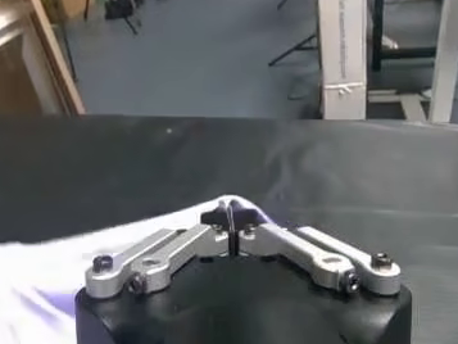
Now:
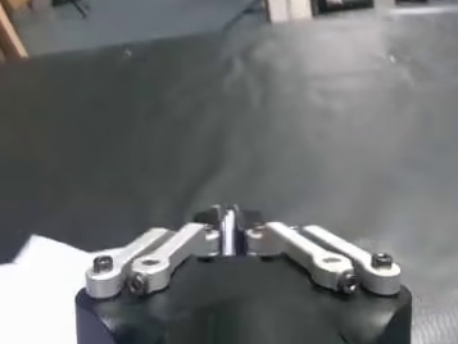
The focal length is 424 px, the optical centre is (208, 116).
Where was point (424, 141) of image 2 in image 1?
out of view
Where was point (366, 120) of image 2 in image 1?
[433, 295]
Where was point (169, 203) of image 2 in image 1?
out of view
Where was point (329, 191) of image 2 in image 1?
out of view
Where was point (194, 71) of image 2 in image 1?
[237, 173]
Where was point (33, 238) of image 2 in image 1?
out of view
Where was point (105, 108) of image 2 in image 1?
[136, 207]
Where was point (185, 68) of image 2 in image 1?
[227, 168]
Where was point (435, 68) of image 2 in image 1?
out of view
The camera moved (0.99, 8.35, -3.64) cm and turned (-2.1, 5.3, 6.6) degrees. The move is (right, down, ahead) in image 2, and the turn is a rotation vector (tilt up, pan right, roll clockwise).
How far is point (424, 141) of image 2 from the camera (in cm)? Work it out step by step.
Match in image 1: out of view, so can't triangulate
Depth by eye ~ 28.4 cm
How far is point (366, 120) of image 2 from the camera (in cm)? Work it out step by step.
Match in image 1: (433, 295)
Lens distortion: small
With the camera's turn undone = (433, 295) rotated by (2.1, -5.3, -6.6) degrees = (399, 246)
Disparity in y = 246 - 120 = 126 px
Pixels from centre = 246 - 116 = 130 px
Depth = (focal length * move down - pixels from centre * move ahead) / disparity = (424 * 8.35 - 130 * (-3.64)) / 126 = (3540.4 - (-473.2)) / 126 = 4013.6 / 126 = 31.9 cm
